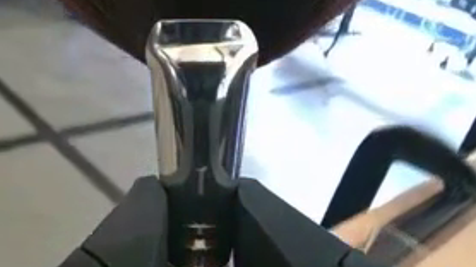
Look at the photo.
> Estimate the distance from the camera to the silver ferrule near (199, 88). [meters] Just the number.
0.09
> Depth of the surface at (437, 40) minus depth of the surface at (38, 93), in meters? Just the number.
1.70
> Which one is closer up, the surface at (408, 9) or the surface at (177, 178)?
surface at (177, 178)
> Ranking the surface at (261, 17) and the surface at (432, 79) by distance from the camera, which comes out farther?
surface at (432, 79)
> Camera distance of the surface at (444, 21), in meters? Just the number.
3.91
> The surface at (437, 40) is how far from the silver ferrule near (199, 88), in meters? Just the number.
4.12
